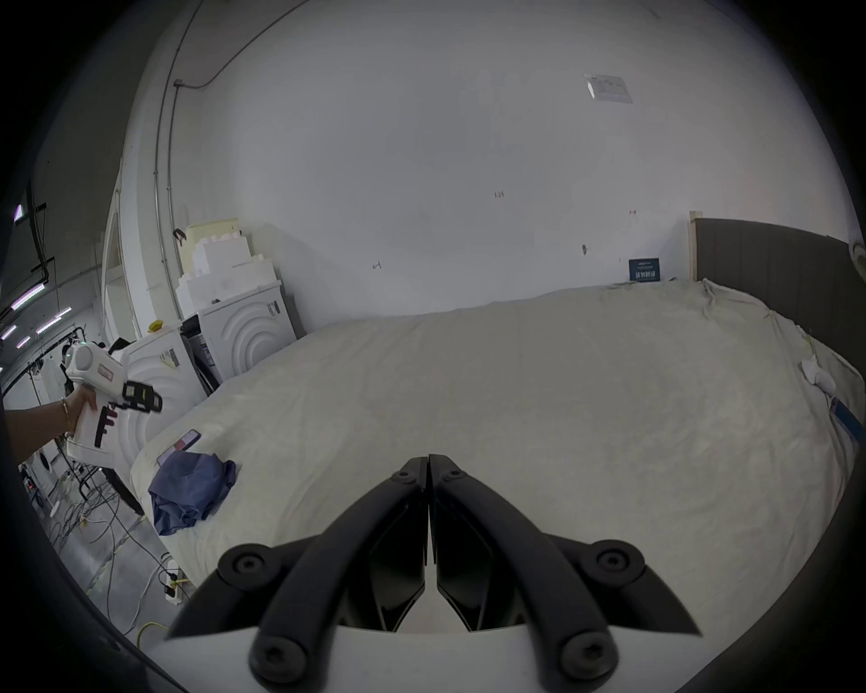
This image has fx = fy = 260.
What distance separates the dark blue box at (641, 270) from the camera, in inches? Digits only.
34.9

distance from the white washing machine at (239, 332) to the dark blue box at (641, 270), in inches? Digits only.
74.9

